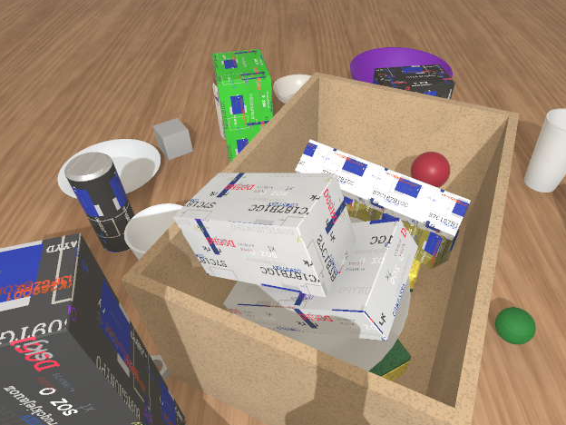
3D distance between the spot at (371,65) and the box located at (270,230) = 68.1 centimetres
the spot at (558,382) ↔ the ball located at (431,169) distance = 25.8 centimetres
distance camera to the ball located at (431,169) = 43.5 centimetres
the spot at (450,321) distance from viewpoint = 40.2 centimetres
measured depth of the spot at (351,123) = 57.3 centimetres
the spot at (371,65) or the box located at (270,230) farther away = the spot at (371,65)
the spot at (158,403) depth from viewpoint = 31.0 centimetres
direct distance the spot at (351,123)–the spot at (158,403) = 42.1 centimetres
